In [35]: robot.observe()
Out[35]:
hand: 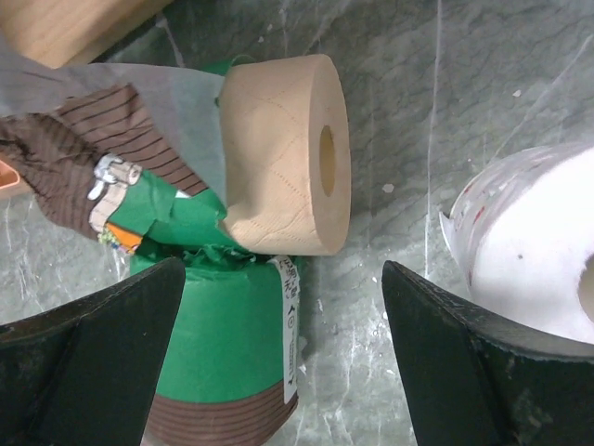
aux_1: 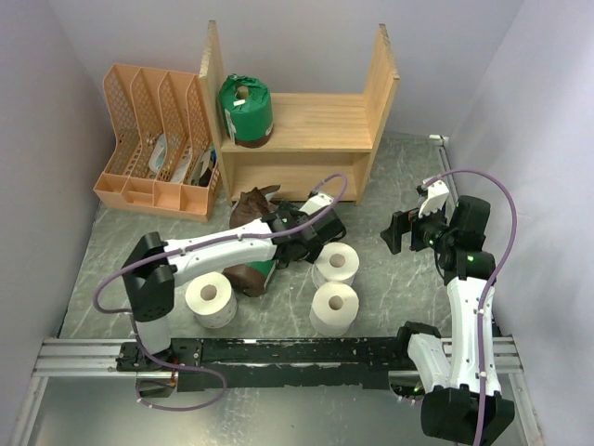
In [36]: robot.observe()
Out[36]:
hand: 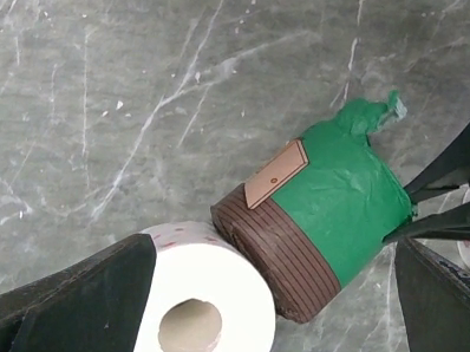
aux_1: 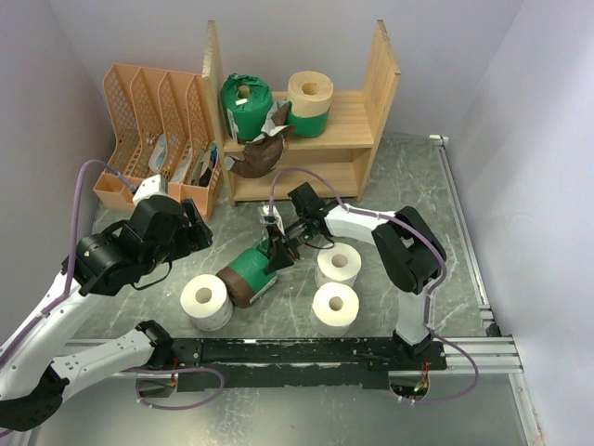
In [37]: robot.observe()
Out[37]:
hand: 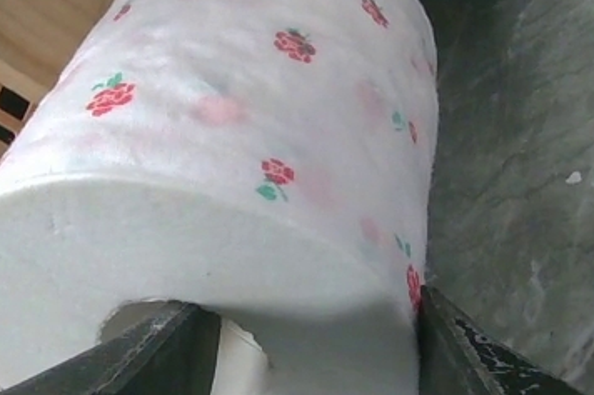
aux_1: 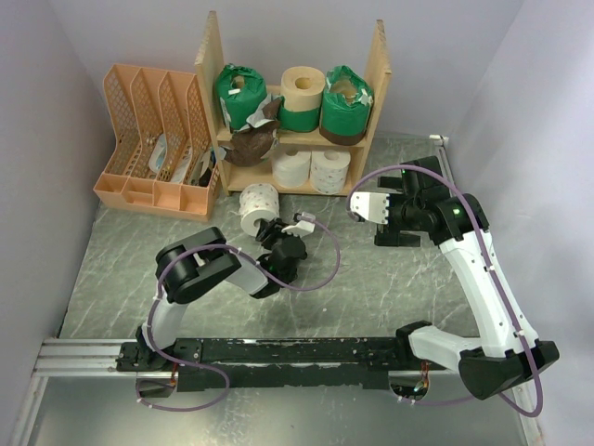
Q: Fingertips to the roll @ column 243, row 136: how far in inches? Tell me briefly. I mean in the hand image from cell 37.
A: The gap from the gripper tips to the roll @ column 243, row 136 is around 2.0 inches.
